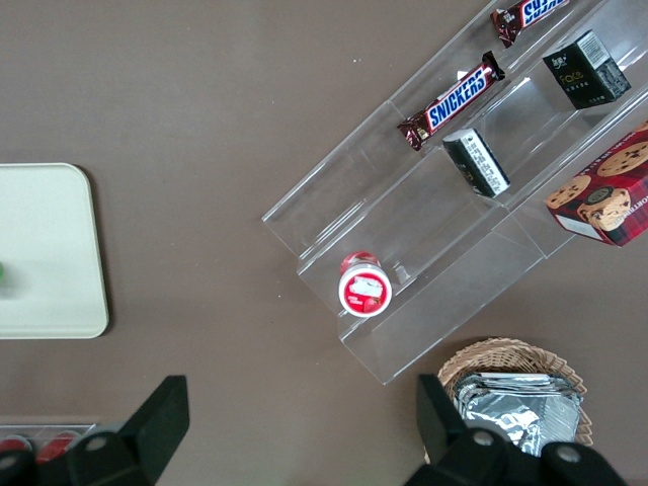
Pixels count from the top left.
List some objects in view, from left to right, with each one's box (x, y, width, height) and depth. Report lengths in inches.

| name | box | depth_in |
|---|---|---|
| white tray | [0, 163, 108, 176] | 23.3 |
| clear plastic container | [0, 422, 97, 32] | 25.0 |
| clear acrylic display rack | [263, 0, 385, 384] | 22.2 |
| clear plastic container | [263, 0, 336, 255] | 21.4 |
| red white round container | [338, 251, 54, 67] | 15.9 |
| chocolate bar | [398, 52, 107, 99] | 19.5 |
| wicker basket | [438, 338, 155, 109] | 22.4 |
| chocolate bar | [443, 129, 67, 68] | 15.7 |
| silver foil package | [455, 373, 127, 84] | 21.6 |
| small black box | [543, 30, 88, 79] | 15.3 |
| red cookie box | [545, 120, 103, 126] | 12.8 |

